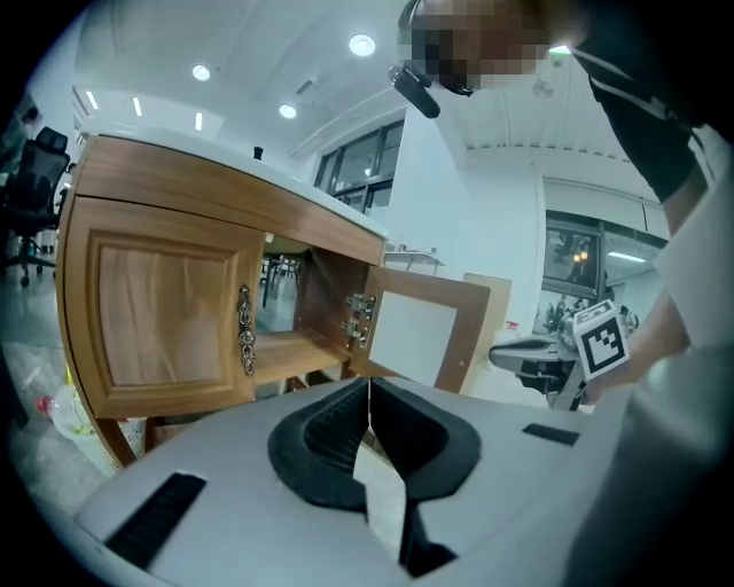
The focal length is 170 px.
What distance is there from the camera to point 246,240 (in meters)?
0.205

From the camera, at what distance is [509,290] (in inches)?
67.05

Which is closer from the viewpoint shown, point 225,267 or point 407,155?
point 225,267

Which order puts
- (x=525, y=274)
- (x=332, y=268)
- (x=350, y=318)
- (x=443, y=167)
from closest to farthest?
(x=350, y=318) < (x=332, y=268) < (x=525, y=274) < (x=443, y=167)

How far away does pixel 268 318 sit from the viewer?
101.3cm

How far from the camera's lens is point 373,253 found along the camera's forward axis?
0.417 metres

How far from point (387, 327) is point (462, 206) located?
253.1 cm

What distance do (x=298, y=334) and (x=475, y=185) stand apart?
284.5cm

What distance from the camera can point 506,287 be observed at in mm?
1730

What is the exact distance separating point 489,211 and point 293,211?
2.600 metres

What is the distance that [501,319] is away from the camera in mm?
1732

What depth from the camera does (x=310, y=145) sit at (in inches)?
186.86

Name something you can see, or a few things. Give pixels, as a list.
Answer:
- closed door (161, 310)

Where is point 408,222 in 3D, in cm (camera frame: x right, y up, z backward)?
(69.6, 107.6, -265.4)

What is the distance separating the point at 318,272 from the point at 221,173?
45.0 centimetres

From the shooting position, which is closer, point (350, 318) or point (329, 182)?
point (350, 318)

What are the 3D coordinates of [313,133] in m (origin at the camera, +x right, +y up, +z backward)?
(-1.657, 4.951, -4.243)

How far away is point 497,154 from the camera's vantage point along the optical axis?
5.699ft
